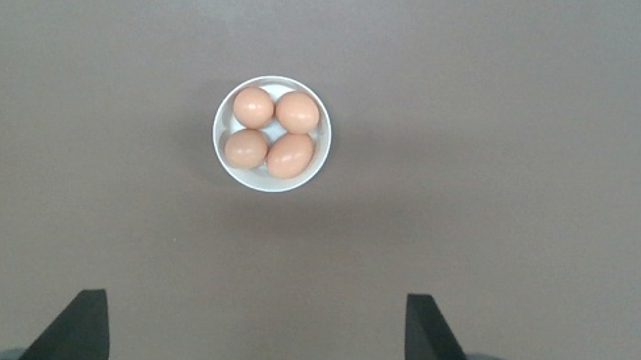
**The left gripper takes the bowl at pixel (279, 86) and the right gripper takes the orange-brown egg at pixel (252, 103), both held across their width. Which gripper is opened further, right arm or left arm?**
Left arm.

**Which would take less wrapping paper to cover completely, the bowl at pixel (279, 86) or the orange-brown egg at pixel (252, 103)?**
The orange-brown egg.

